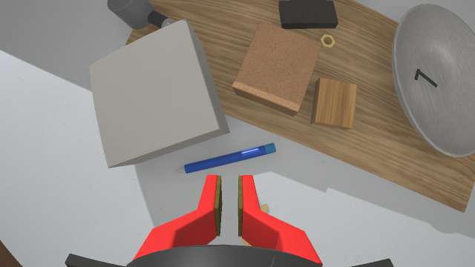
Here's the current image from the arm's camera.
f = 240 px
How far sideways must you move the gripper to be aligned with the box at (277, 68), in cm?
4.3 cm right

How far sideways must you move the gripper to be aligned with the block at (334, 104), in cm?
10.4 cm right

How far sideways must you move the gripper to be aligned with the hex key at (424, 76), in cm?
24.6 cm right

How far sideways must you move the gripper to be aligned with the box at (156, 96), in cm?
7.1 cm left

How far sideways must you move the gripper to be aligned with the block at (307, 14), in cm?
8.7 cm right

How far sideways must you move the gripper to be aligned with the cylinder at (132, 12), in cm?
12.3 cm left

